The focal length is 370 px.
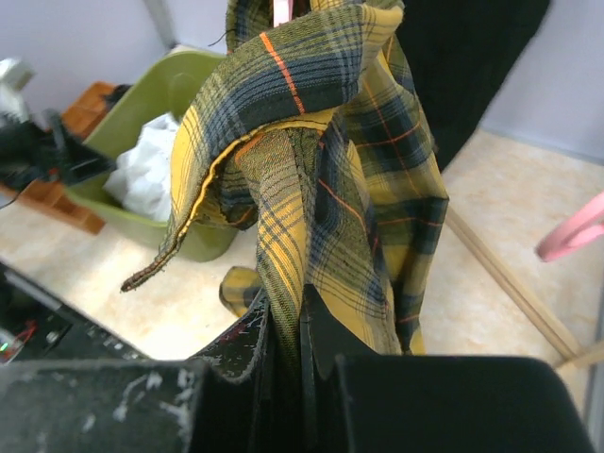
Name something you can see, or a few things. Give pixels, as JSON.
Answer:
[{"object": "plaid shirt", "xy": [321, 160]}]

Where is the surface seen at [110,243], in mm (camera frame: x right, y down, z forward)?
(-368, 26, 709)

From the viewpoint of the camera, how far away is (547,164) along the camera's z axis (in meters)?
0.717

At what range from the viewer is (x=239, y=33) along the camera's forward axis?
0.194m

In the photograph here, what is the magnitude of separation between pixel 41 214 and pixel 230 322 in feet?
1.580

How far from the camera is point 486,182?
70.6cm

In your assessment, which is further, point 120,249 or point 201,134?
point 120,249

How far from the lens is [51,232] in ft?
2.406

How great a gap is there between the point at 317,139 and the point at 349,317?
0.247 feet

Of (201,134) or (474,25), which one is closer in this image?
(201,134)

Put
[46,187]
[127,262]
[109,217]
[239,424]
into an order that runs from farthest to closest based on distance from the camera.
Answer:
[46,187] > [127,262] > [109,217] > [239,424]

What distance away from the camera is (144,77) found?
71.6cm

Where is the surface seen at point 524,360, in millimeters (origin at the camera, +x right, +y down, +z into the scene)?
(21, 12, 34)

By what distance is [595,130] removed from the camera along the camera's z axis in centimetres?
70.8

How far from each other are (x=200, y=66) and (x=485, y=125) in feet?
1.997

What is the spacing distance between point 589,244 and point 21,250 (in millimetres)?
1048

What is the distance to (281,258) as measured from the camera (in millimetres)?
113

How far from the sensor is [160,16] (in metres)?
1.027
